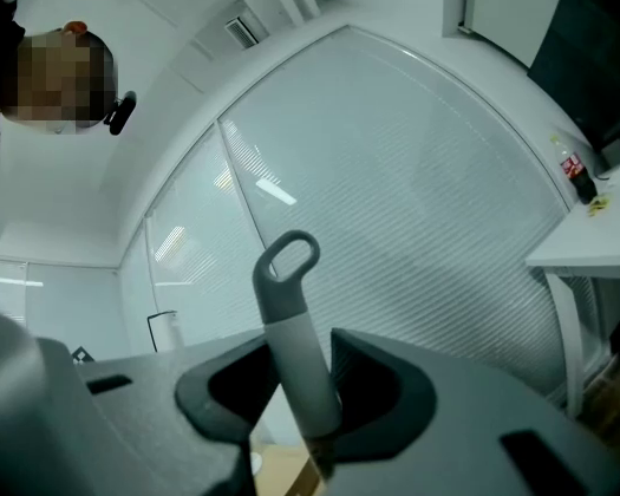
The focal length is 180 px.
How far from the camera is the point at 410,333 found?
51.1 centimetres

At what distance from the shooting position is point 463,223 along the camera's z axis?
46.6 centimetres

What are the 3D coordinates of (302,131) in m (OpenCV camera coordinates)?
(-0.034, -0.531, 0.724)

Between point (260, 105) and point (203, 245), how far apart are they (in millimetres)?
872

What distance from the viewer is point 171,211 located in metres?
1.11

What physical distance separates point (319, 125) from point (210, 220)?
738 mm

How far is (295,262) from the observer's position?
0.68 metres

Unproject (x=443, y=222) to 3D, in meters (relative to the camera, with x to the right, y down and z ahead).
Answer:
(0.434, -0.081, 0.494)

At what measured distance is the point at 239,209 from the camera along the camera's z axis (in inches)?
32.53

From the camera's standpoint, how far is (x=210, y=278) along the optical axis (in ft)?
2.87

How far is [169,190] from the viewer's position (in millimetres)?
1170

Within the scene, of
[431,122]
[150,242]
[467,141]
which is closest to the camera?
[467,141]

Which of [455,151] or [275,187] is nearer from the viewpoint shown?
[455,151]

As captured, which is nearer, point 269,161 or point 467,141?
point 467,141

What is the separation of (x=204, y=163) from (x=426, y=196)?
4.050 feet

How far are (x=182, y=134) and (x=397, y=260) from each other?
71.89 inches

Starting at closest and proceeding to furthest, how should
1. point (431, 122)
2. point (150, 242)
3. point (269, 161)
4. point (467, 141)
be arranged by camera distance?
1. point (467, 141)
2. point (431, 122)
3. point (269, 161)
4. point (150, 242)

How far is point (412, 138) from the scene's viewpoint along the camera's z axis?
1.768 feet

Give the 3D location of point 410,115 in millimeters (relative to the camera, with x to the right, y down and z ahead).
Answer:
(392, -521, 541)

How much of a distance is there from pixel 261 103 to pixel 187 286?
118.5 centimetres

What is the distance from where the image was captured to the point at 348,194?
62.7cm

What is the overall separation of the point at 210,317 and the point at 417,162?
3.885 ft

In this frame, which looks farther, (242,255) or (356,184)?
(242,255)
